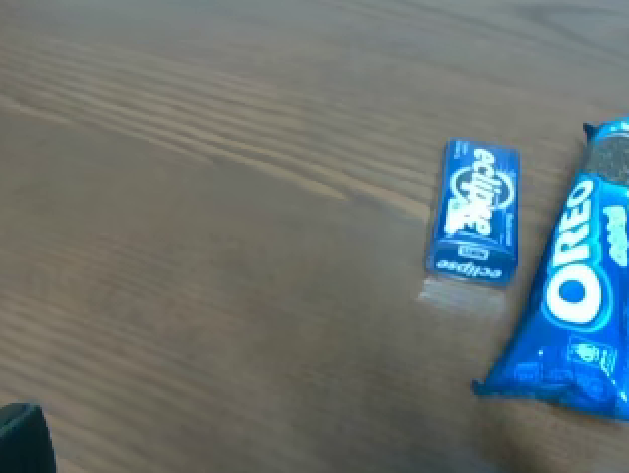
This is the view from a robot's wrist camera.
* **sensor-to-point at [312, 127] distance:** 374 millimetres
* **less depth (the point at [81, 186] vs the point at [601, 260]):** the point at [601, 260]
* **depth reading for the point at [49, 268]:** 296 millimetres
* **farther from viewpoint the point at [89, 453] vs the point at [437, 335]:** the point at [437, 335]
* **measured depth of the point at [117, 264]:** 298 millimetres
